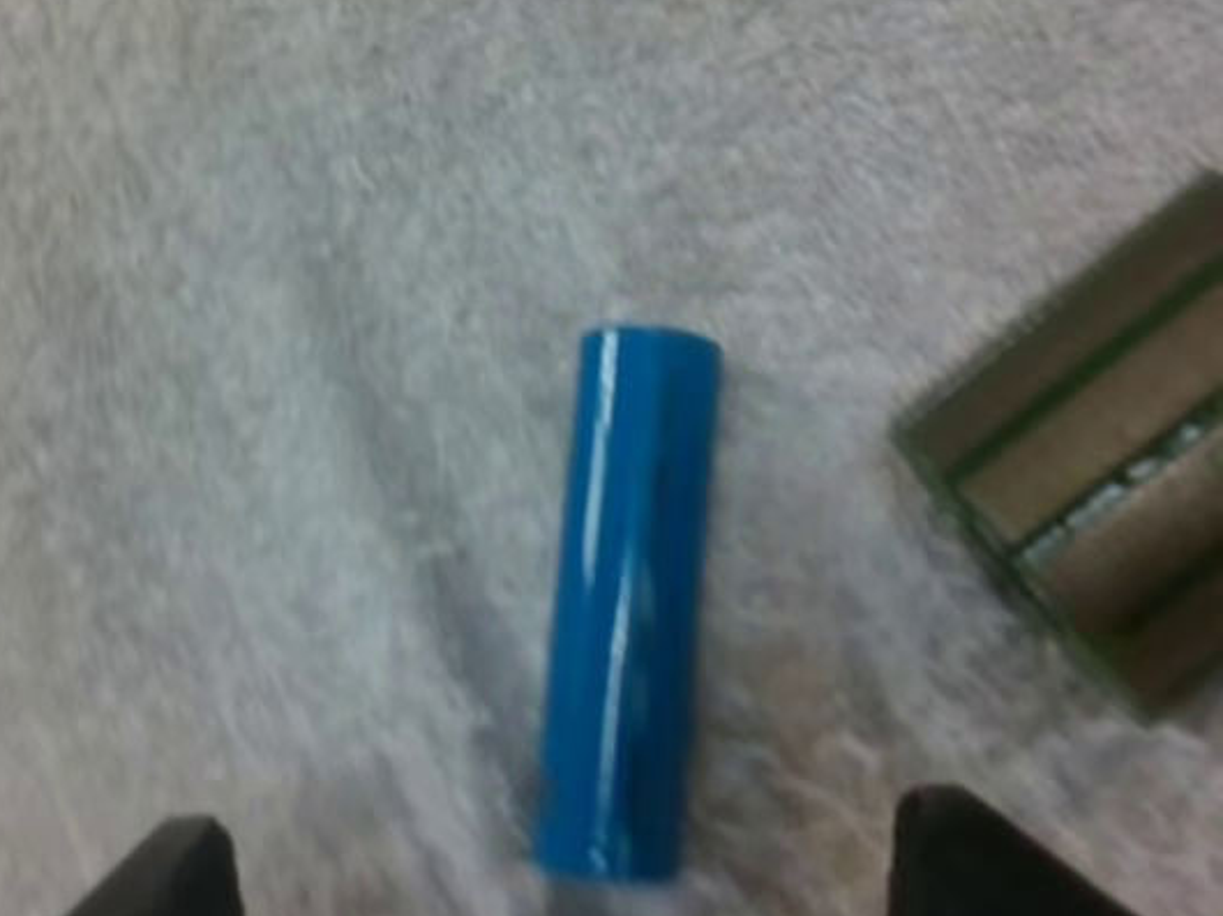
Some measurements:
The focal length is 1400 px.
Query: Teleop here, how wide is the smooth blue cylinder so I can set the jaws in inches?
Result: 0.7 inches
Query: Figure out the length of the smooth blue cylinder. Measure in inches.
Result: 2.6 inches
